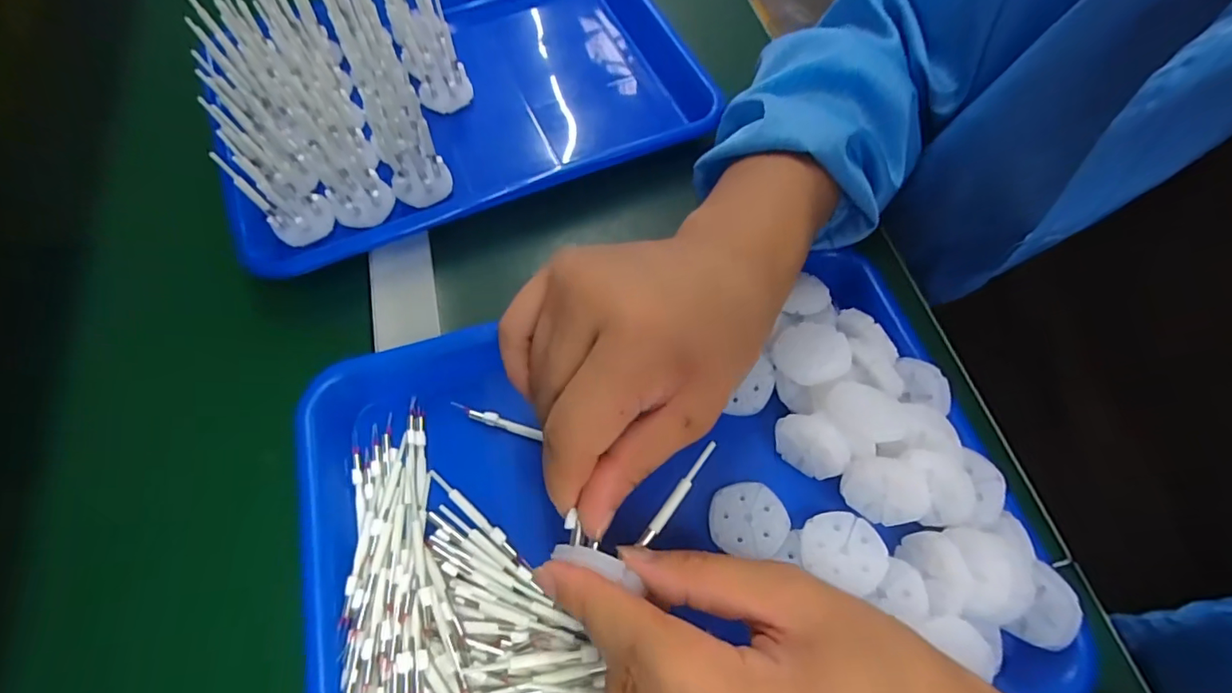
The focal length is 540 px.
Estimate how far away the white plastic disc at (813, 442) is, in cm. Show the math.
Edges: (775, 448), (850, 448)
Actual size ~ 3.8 cm
Apparent size = 850 - 775 = 75 px
Depth = focal length * actual size / apparent size = 540 * 3.8 / 75 = 27.4 cm
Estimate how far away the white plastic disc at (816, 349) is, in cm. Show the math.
Edges: (770, 353), (852, 353)
Actual size ~ 4.3 cm
Apparent size = 852 - 770 = 82 px
Depth = focal length * actual size / apparent size = 540 * 4.3 / 82 = 28.3 cm
